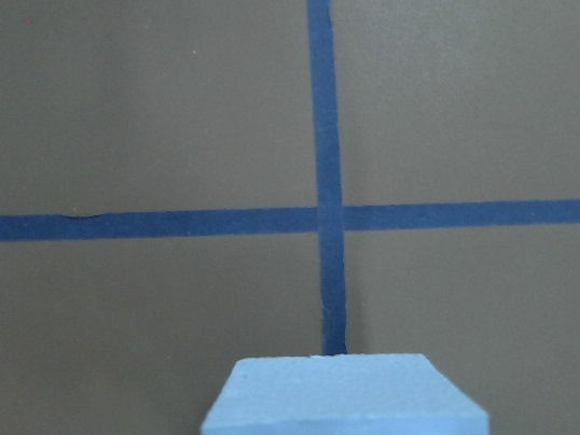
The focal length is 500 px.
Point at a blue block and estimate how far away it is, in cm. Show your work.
Pixel: (348, 418)
Endpoints: (206, 418), (487, 418)
Size in pixels = 487 - 206 = 281 px
Actual size ≈ 5.7 cm
Depth = focal length · actual size / size in pixels = 500 · 5.7 / 281 = 10.1 cm
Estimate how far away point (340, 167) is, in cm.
20.0
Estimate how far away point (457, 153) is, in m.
0.203
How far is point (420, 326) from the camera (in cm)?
19.8
